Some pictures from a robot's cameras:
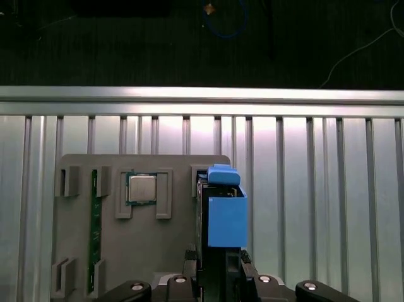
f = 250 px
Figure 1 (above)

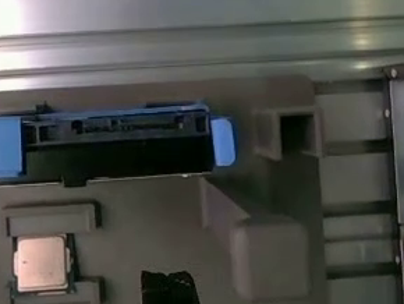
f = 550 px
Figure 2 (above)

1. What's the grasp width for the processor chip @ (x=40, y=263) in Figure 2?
3.4 centimeters wide.
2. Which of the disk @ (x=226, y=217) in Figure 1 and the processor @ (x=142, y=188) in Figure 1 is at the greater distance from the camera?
It would be the processor.
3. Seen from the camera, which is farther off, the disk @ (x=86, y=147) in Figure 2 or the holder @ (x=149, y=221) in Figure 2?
The holder is the farther one.
